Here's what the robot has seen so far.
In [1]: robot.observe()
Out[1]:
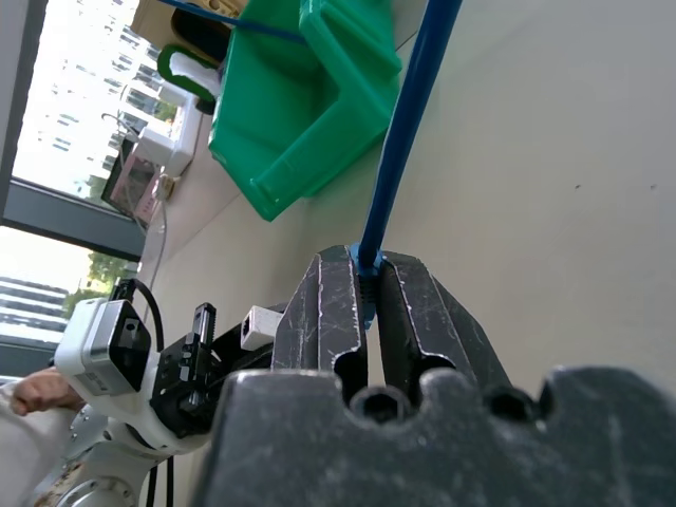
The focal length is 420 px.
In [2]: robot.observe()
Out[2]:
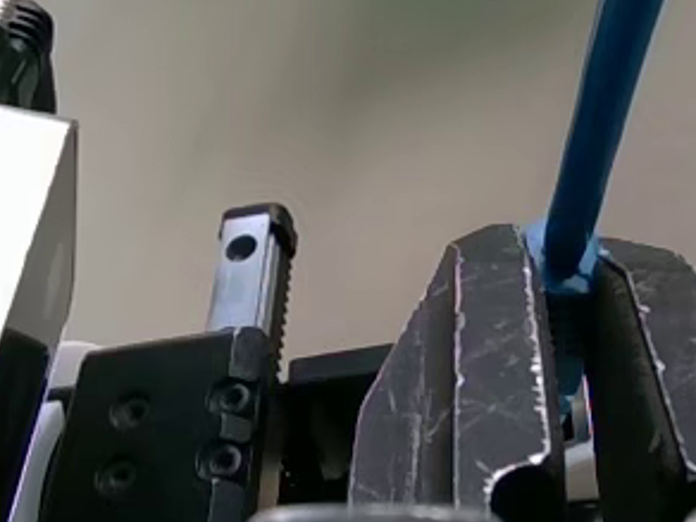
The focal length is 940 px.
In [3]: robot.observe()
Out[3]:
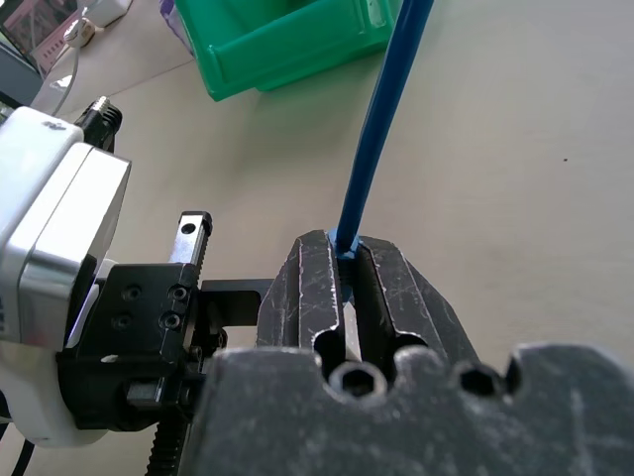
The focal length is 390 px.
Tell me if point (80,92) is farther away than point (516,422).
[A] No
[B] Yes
[B]
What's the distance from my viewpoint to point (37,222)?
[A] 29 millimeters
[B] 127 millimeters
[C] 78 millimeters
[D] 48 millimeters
[C]
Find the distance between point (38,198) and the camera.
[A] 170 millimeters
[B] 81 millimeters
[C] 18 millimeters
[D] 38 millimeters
[B]
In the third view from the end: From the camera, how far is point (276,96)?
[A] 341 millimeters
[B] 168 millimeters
[A]
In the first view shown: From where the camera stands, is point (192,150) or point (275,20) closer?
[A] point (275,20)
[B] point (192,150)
[A]
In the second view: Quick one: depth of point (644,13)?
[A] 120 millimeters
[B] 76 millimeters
[B]
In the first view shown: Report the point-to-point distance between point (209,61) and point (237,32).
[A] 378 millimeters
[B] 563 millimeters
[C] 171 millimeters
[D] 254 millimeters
[C]
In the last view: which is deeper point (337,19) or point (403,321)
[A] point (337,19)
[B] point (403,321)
[A]
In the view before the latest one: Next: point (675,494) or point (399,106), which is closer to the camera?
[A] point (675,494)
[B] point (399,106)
[A]
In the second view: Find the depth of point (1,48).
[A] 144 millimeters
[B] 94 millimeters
[A]
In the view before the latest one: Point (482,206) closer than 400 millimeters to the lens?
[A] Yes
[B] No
[A]
